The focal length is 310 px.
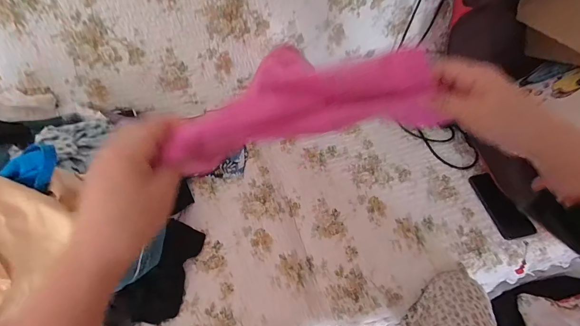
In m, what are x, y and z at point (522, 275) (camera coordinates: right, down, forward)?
(0.555, 0.270, 0.740)

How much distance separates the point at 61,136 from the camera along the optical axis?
598mm

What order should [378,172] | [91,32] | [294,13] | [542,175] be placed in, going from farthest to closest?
[378,172] → [294,13] → [91,32] → [542,175]

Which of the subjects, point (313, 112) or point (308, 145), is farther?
point (308, 145)

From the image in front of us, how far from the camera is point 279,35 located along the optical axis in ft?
2.421

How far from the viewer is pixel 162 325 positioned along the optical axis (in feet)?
1.957

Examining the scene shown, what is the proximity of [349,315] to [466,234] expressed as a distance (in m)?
0.324

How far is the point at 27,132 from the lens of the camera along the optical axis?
60.7 cm

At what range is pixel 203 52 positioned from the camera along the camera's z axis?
70.5 cm

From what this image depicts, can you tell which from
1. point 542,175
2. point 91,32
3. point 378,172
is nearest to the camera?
point 542,175

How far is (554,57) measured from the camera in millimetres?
695

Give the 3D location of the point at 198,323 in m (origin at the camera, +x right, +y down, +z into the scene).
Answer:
(-0.178, 0.311, 0.600)

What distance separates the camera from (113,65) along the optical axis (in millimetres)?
663

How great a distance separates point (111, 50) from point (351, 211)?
0.634 metres

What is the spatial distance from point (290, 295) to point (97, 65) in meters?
0.630

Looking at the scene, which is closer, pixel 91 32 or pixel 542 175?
pixel 542 175

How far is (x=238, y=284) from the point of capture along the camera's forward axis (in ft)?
2.113

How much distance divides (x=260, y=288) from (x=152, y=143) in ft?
1.606

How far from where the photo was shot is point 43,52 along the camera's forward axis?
2.032ft

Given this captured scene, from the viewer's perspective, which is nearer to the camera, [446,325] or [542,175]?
[542,175]

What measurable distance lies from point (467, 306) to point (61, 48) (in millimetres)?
931

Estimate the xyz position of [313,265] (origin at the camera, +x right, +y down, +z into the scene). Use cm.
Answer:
(5.2, 22.7, 68.5)

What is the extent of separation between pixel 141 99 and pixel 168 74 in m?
0.089
